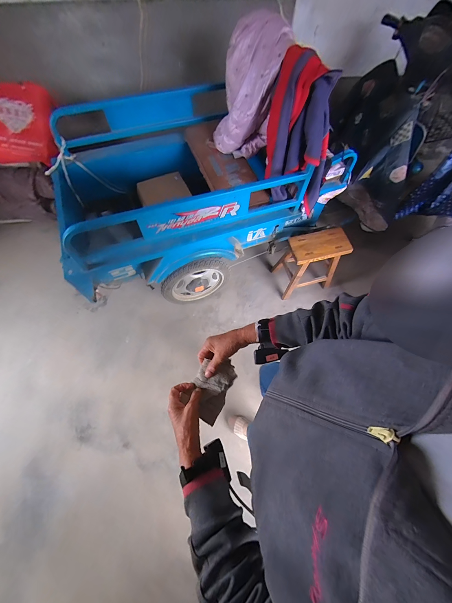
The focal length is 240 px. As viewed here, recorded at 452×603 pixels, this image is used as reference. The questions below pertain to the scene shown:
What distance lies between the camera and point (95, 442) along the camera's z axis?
1218 mm

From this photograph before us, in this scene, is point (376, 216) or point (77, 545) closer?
point (77, 545)

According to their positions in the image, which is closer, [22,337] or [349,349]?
[349,349]

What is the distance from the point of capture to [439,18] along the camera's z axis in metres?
0.992

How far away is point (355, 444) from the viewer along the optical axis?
0.645 feet

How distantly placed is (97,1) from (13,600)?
278.1 centimetres

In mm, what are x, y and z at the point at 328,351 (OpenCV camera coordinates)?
(133, 66, 308)

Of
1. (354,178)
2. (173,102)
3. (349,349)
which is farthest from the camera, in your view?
(354,178)

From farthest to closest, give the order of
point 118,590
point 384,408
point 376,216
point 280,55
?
point 376,216
point 118,590
point 280,55
point 384,408

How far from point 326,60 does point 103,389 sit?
2316 mm

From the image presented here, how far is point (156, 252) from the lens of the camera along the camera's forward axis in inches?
41.54

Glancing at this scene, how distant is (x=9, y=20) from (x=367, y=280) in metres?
2.470

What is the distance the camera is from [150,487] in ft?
3.770

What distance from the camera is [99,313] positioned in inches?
59.60

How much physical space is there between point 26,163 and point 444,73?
2211 millimetres

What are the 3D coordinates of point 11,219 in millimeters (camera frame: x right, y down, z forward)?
(-1668, -634, 1836)

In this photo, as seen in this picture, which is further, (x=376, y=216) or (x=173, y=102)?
(x=376, y=216)

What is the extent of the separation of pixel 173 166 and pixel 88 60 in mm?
661

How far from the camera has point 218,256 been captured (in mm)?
1204

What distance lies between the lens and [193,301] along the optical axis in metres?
1.550

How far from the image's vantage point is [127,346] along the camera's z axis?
1.417 metres

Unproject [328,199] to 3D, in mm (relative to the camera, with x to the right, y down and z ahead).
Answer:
(557, -557, 1291)

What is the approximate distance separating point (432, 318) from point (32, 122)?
9.521 ft
